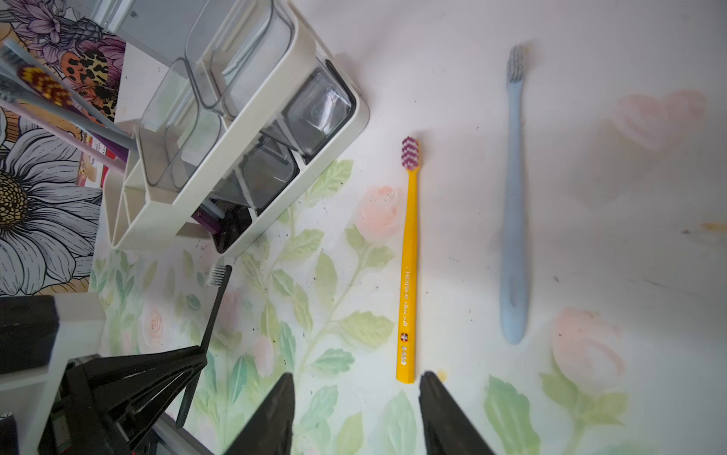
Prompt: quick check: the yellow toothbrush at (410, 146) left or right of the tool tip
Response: right

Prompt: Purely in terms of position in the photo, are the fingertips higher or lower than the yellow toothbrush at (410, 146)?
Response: lower

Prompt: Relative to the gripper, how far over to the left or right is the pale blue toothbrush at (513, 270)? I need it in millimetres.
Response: 105 right

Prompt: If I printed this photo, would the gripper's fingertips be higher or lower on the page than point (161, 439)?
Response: higher

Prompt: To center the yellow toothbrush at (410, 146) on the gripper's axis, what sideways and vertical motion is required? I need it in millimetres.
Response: 40 right, 58 up

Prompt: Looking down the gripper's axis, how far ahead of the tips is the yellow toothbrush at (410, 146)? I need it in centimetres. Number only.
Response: 14.6

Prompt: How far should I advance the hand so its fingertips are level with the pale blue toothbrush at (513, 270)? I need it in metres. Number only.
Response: 0.083

